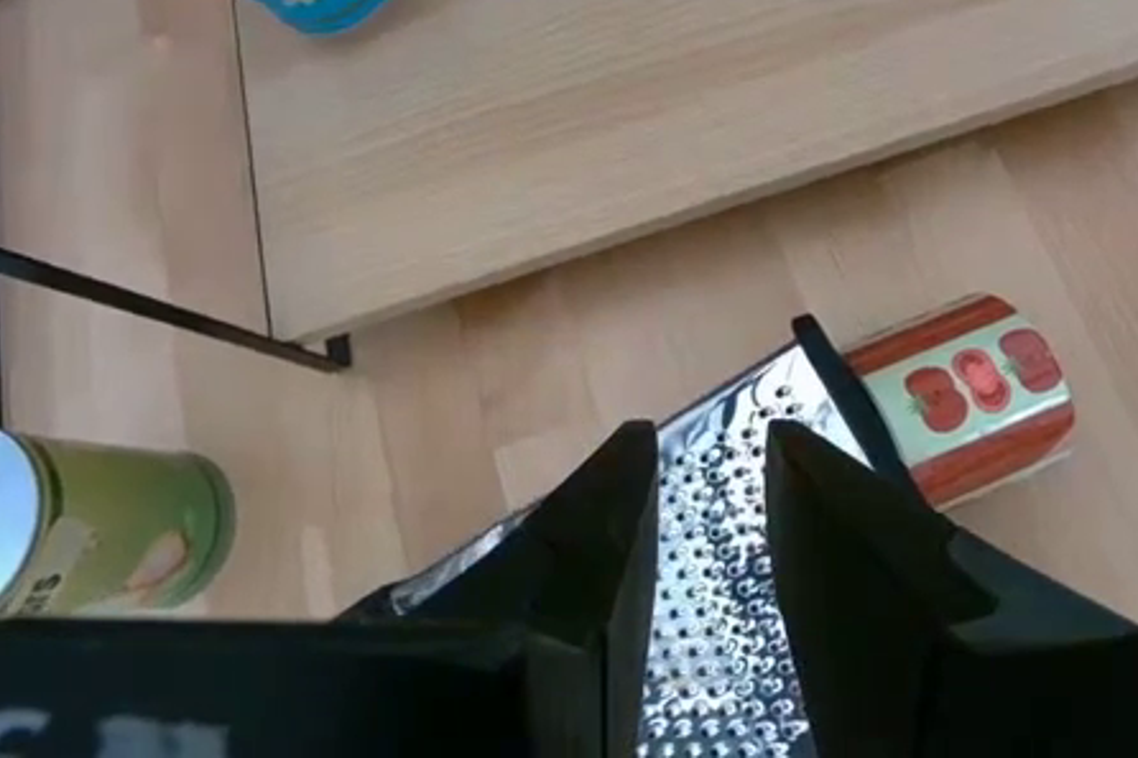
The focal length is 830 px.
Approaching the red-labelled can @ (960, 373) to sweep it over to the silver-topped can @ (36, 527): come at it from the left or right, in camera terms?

Right

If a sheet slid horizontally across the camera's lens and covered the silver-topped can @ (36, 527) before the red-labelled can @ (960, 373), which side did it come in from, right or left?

Left

